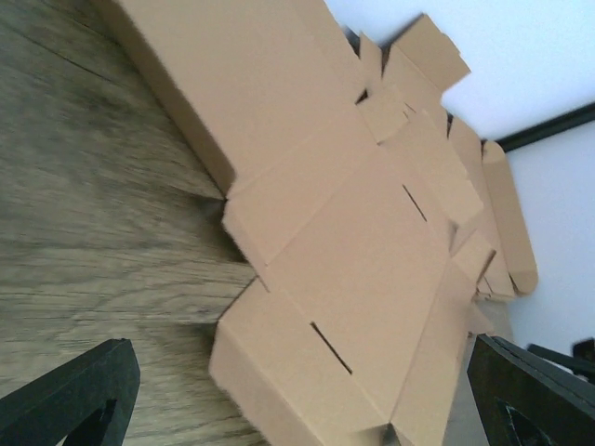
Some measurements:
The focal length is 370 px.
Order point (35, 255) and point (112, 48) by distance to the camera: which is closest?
Point (35, 255)
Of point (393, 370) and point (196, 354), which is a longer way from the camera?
Point (393, 370)
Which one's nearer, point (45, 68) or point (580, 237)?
Point (45, 68)
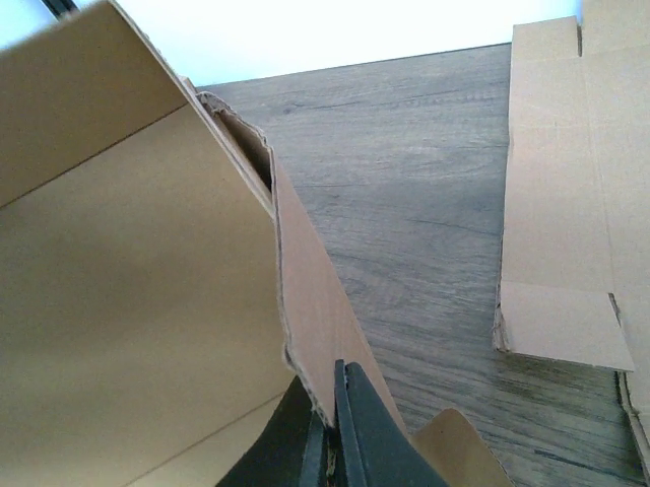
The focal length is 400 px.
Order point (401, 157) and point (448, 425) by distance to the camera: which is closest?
Point (448, 425)
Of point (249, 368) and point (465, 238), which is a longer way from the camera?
Point (465, 238)
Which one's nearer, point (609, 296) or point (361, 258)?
Point (609, 296)
